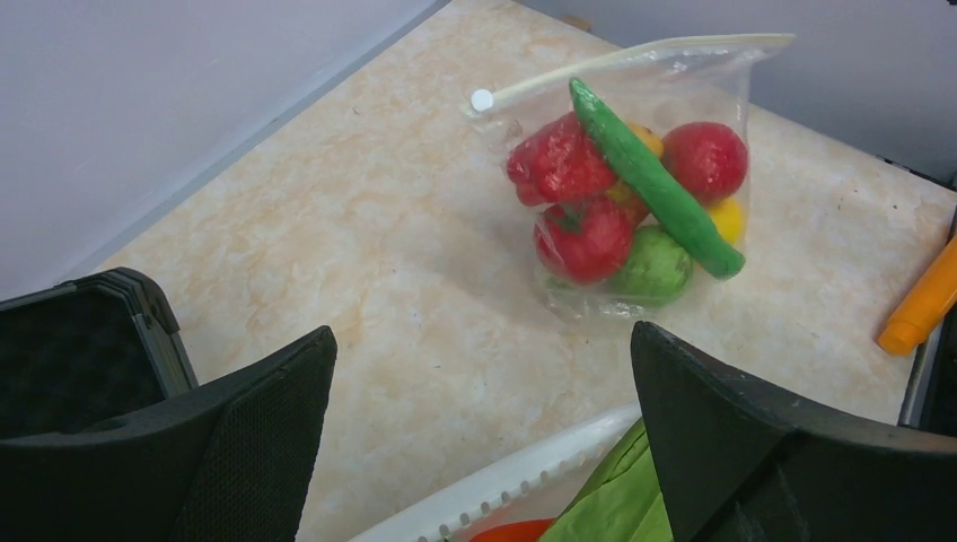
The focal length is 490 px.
- I need to center on the long green pod at column 683, row 217. Shift left or right?
- right
- Relative to the hand, does the yellow lemon at column 726, row 213 fall on the left or right?
- right
- Is the white basket at column 526, row 486 less than 30 centimeters away from the gripper tips or not?
- yes
- Would a 50 centimeters advance of the TCP along its approach vector fall short of the yellow lemon at column 726, row 213?
- no
